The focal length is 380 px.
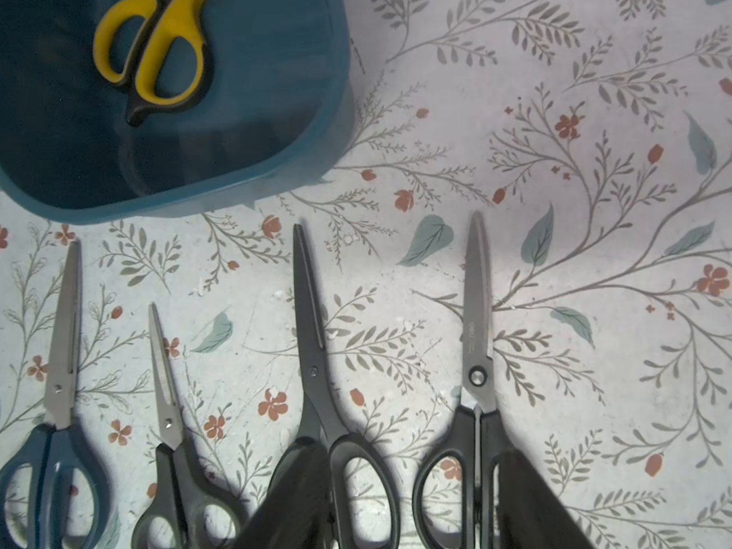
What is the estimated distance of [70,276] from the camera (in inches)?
9.76

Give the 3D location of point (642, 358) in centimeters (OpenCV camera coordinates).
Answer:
(14.7, 4.1, 18.5)

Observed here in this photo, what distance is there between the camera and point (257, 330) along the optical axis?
22.8cm

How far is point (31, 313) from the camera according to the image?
25.6 cm

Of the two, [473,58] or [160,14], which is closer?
[473,58]

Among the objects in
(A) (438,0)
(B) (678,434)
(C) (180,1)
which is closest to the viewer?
(B) (678,434)

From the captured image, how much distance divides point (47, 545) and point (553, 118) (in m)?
0.358

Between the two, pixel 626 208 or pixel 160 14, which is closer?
pixel 626 208

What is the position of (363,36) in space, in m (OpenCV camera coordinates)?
(-0.001, -0.130, 0.217)

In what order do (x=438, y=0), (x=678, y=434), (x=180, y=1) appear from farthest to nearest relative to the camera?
1. (x=180, y=1)
2. (x=438, y=0)
3. (x=678, y=434)

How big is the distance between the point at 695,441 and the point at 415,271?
0.547ft

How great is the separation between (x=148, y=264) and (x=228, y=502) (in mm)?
135

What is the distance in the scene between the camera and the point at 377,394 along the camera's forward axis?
0.701 ft

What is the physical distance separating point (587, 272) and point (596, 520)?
0.121m

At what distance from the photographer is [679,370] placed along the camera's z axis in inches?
7.15

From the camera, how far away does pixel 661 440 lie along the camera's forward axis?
183mm

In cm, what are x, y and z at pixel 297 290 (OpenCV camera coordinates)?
(-3.6, 0.8, 21.6)

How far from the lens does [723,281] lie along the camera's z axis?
0.583 feet

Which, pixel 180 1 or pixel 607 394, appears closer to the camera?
pixel 607 394

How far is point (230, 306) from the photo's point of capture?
0.231 meters

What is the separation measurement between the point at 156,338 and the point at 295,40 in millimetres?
181

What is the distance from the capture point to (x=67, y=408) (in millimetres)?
243

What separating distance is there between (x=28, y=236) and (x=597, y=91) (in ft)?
1.138
